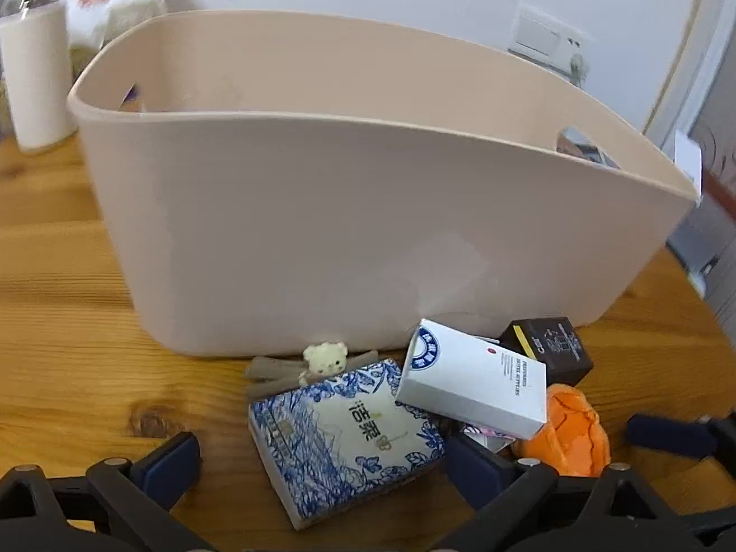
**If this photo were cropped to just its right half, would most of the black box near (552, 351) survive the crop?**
Yes

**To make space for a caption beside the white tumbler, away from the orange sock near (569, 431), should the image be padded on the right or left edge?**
Left

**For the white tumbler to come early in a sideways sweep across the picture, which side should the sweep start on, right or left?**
Left

